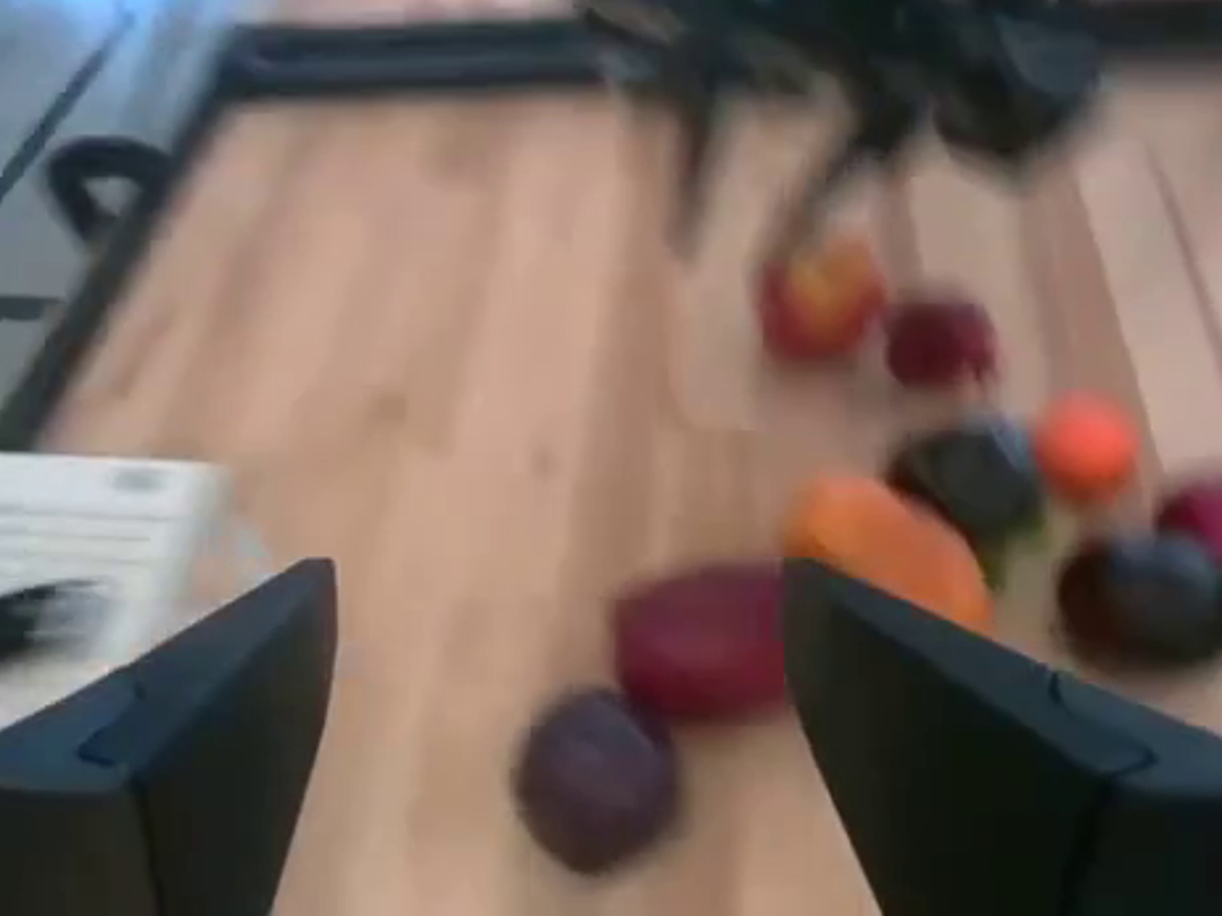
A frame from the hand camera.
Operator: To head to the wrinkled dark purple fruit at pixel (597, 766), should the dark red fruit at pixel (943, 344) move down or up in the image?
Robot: Down.
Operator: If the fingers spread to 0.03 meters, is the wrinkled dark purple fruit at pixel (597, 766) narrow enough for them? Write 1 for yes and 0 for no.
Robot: 0
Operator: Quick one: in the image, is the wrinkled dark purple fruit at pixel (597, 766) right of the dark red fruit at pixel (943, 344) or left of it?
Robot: Left.
